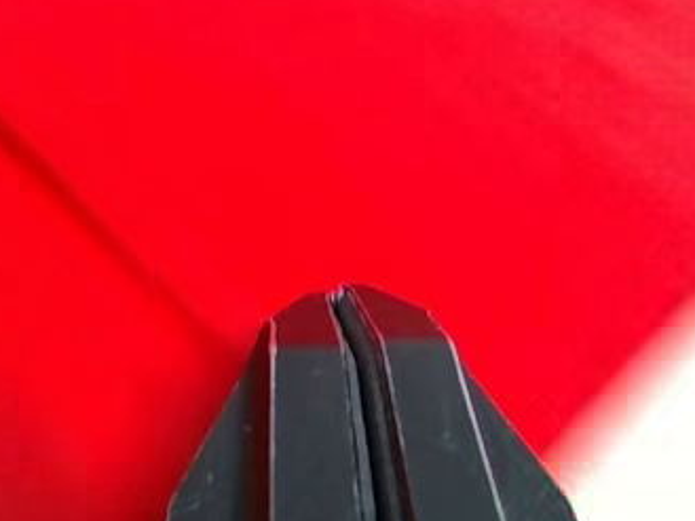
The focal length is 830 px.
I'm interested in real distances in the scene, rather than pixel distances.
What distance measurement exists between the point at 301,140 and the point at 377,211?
0.60 inches

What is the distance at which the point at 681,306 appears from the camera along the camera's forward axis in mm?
110

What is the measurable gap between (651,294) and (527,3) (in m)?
0.06

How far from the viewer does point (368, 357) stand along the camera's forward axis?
73 mm

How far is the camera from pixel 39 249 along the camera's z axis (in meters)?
0.10

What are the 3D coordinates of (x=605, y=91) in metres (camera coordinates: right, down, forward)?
(0.041, -0.027, 0.135)

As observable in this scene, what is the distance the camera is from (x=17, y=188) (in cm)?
10.6

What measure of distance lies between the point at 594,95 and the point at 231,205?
0.06 metres

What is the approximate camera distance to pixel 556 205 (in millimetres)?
117

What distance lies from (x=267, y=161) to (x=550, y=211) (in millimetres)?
40

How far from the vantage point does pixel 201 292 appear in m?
0.10

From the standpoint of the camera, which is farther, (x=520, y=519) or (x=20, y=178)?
(x=20, y=178)

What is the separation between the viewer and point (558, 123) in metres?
0.13

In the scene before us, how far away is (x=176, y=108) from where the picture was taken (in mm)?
115

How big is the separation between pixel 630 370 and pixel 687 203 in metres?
0.03

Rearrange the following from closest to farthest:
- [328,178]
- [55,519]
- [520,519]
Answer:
[520,519] < [55,519] < [328,178]

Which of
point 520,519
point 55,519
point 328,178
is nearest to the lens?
point 520,519

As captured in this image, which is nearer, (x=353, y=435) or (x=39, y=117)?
(x=353, y=435)

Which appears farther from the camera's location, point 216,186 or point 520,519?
point 216,186

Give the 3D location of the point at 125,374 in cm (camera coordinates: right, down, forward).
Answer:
(-2.6, 1.3, 9.4)

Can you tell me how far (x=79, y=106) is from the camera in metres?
0.11

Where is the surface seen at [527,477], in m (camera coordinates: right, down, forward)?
(0.014, 0.017, 0.064)
